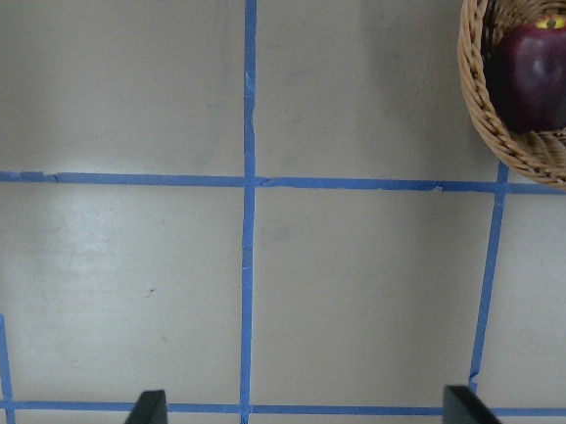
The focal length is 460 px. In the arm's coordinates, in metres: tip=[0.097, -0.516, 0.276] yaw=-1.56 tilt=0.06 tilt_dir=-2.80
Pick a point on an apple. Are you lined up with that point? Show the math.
Apple: at (533, 68)
Going straight down, the gripper lands at: (277, 251)
Error right in the picture ≈ 0.188 m
Error up in the picture ≈ 0.148 m
Picture right, in the arm's axes = (cos(yaw), sin(yaw)) = (cos(-1.56), sin(-1.56)) = (0.011, -1.000)
Picture up, in the arm's axes = (-sin(yaw), cos(yaw)) = (1.000, 0.011)
Move = error right × picture right + error up × picture up = 0.188 × (0.011, -1.000) + 0.148 × (1.000, 0.011) = (0.150, -0.186) m
Goal = tip + move = (0.097, -0.516) + (0.150, -0.186) = (0.247, -0.702) m
Distance to move = √(0.150² + (-0.186)²) = 0.239 m
Lined up (within 0.02 m)? 0.239 ≥ 0.02, so no
